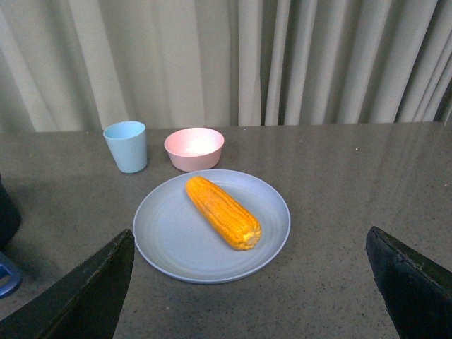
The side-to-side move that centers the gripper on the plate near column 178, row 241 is 7.6 cm to the left.
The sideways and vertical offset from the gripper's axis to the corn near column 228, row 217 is 0.6 cm to the left and 17.2 cm down.
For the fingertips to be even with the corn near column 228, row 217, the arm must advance 22.3 cm.
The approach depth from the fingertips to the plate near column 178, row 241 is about 21.9 cm.
